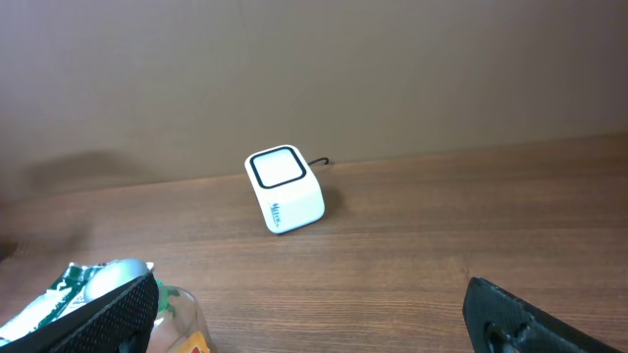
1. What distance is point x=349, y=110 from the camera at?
Its depth is about 23.0 in.
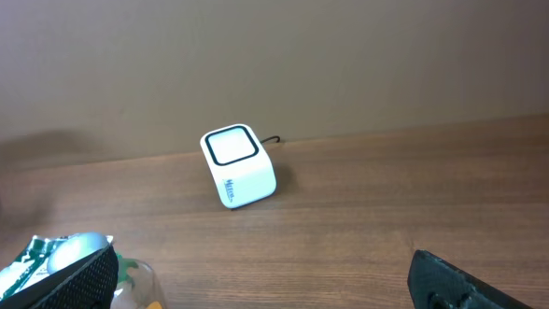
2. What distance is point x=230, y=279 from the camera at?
Its depth is about 13.1 in.
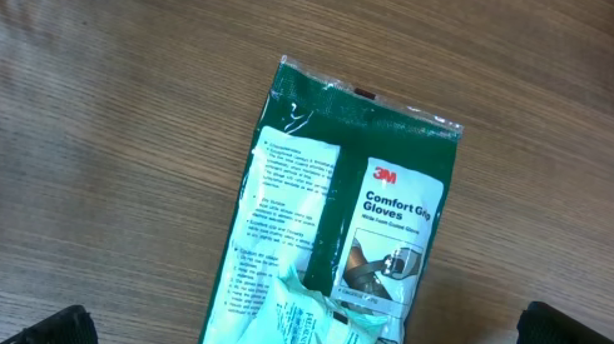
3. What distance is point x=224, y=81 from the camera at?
Its depth is about 10.5 in.
